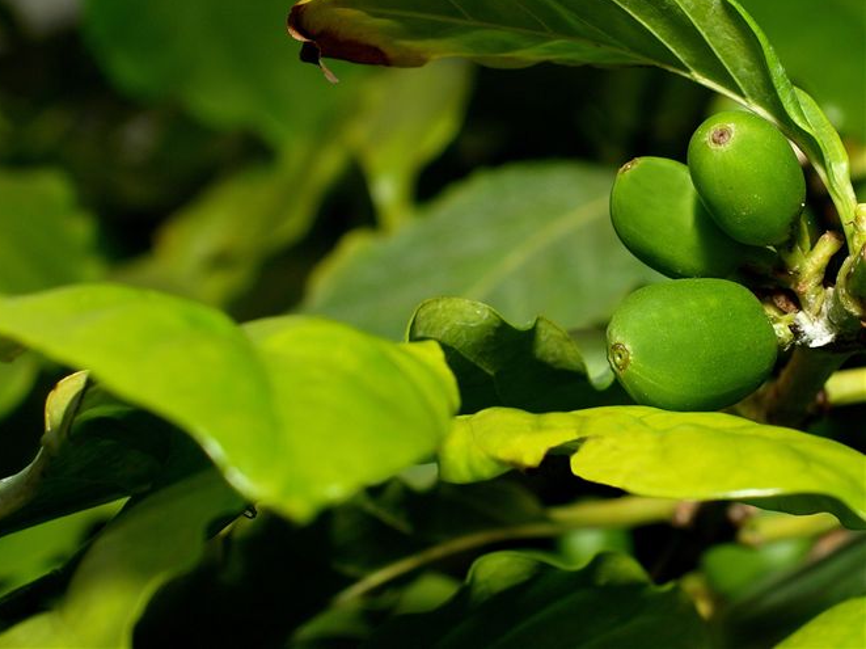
1. How far is the green leaf @ x=560, y=24 from where the picture was taken, in metres?
It's 0.189 meters away.
2. I'd like the distance from the camera to the coffee cherry cluster @ x=704, y=256. Use metres.
Somewhere near 0.182 meters.
3. I need to know: is the green coffee cherry @ x=691, y=344 over 0.33 meters from the camera? Write 1 for yes and 0 for no.
0
4. Distance of the green leaf @ x=560, y=24 relative to the green coffee cherry @ x=691, y=344, in metres?
About 0.039 meters, straight-line.
5. depth from camera for the spot at x=849, y=484
Use metres.
0.154 meters.
6. what depth is the spot at x=746, y=91 at
Use metres.
Approximately 0.183 meters.
7. Camera distance of the spot at x=746, y=60, in metres?
Roughly 0.181 meters from the viewpoint.
8. Give me the range from the camera to the spot at x=126, y=467. Use metres.
The depth is 0.179 meters.
